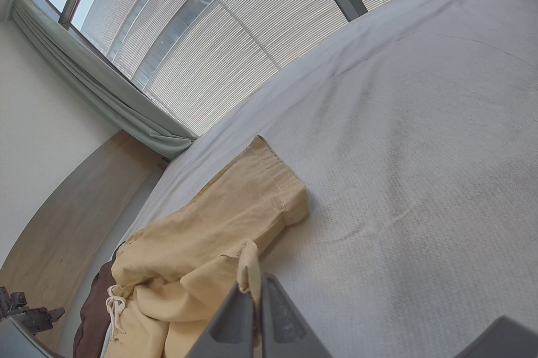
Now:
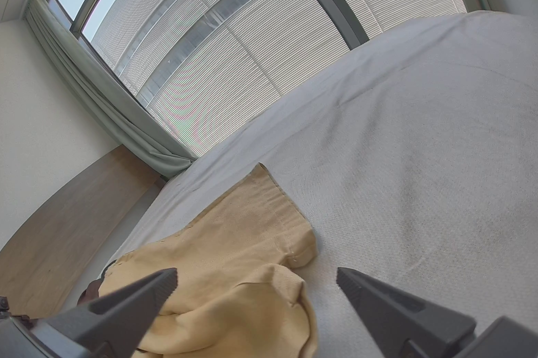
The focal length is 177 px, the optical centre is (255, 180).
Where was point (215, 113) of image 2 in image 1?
[212, 91]
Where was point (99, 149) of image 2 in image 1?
[99, 136]
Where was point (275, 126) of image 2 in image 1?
[273, 100]
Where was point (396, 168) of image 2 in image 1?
[385, 132]
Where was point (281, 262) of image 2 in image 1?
[277, 217]
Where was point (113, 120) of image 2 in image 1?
[111, 106]
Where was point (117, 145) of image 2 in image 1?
[117, 131]
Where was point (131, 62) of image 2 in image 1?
[123, 46]
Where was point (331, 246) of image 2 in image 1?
[323, 204]
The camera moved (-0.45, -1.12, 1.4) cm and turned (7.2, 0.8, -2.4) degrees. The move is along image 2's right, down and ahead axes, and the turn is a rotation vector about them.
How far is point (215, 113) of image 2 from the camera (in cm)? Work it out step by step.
Match in image 1: (212, 91)
Lens distortion: too large to triangulate
Depth ≈ 117.2 cm
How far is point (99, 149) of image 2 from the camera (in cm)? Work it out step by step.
Match in image 1: (99, 136)
Lens distortion: too large to triangulate
Depth ≈ 99.2 cm
